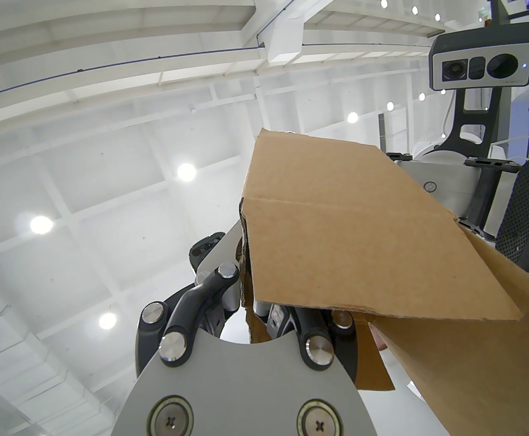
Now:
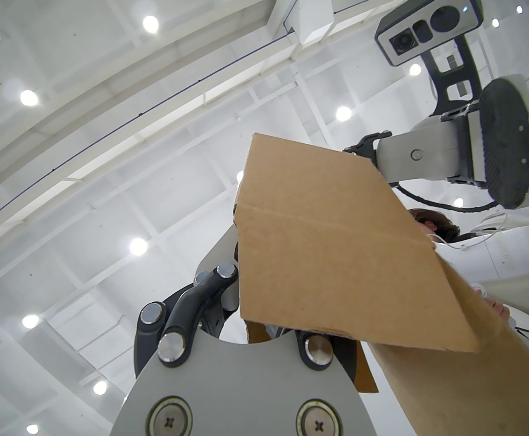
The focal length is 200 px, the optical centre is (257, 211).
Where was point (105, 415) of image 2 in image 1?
out of view
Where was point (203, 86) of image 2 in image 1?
[162, 65]
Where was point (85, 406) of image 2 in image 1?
out of view
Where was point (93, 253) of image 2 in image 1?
out of view
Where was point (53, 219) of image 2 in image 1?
out of view
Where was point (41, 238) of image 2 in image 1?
out of view
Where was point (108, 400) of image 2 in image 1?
out of view
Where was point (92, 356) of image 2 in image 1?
out of view
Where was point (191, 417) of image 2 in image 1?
on the gripper
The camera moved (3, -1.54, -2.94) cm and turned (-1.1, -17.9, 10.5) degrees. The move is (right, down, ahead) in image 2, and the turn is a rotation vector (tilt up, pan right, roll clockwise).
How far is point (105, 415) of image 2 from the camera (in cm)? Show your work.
In image 1: out of view, so can't triangulate
Depth by eye ≈ 370.3 cm
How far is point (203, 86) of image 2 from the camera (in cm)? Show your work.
In image 1: (162, 65)
Lens distortion: too large to triangulate
Depth by eye ≈ 305.8 cm
